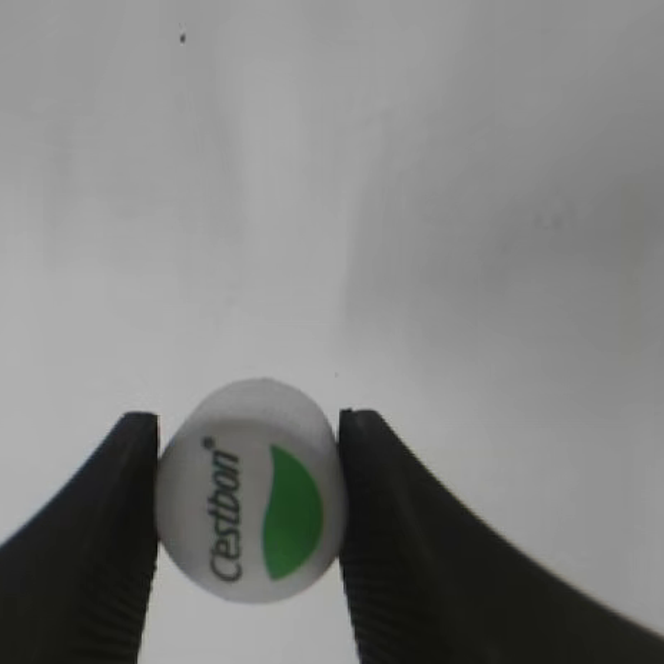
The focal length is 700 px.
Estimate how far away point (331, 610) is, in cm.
16.5
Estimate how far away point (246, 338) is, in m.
0.155
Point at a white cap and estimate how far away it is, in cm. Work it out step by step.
Position in the image: (249, 480)
Edge pixels: (156, 490), (345, 490)
Size in pixels = 345 - 156 = 189 px
Physical size ≈ 2.8 cm
Depth = focal length × physical size / size in pixels = 700 × 2.8 / 189 = 10.4 cm
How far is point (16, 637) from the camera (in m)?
0.062
